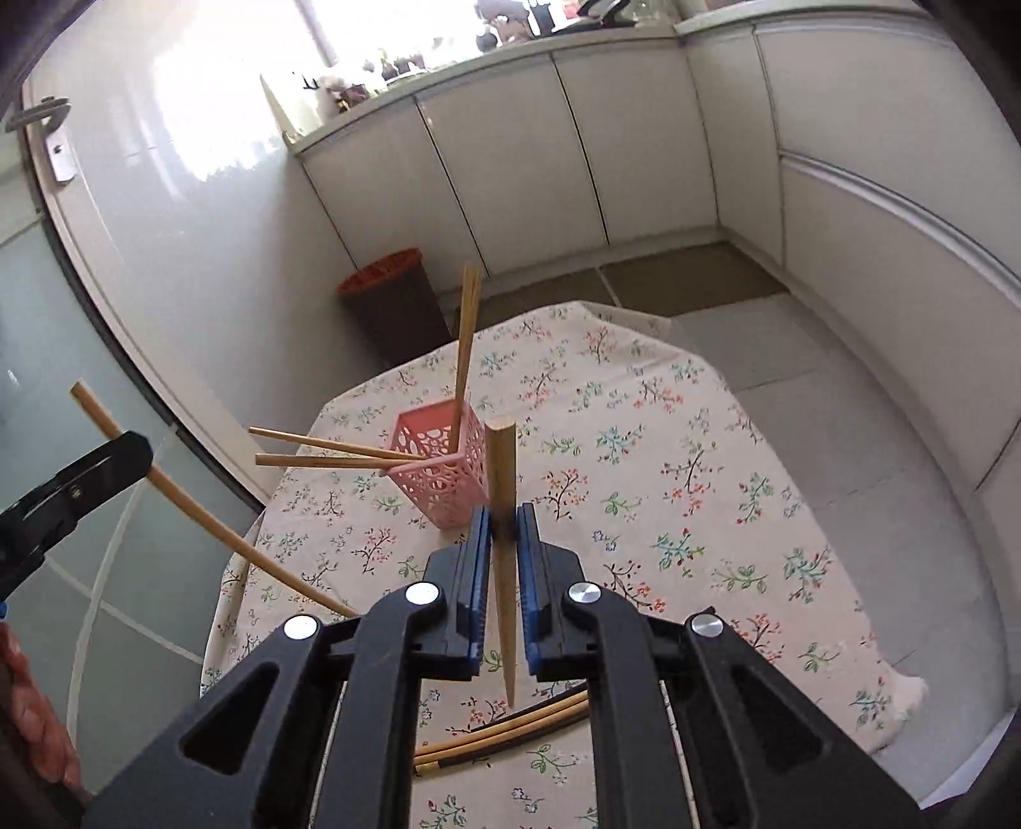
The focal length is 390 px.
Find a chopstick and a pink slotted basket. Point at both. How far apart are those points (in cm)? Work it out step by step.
Chopstick: at (473, 275), depth ≈ 31.1 cm
Pink slotted basket: at (445, 484), depth ≈ 32.8 cm
Difference across the image ≈ 17.7 cm
Depth difference = 32.8 - 31.1 = 1.7 cm
Straight-line distance = √(difference across the image² + depth difference²) = √(17.7² + 1.7²) = 17.8 cm
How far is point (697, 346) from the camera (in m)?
0.824
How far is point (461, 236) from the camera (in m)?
1.137
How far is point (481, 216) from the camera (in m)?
1.089
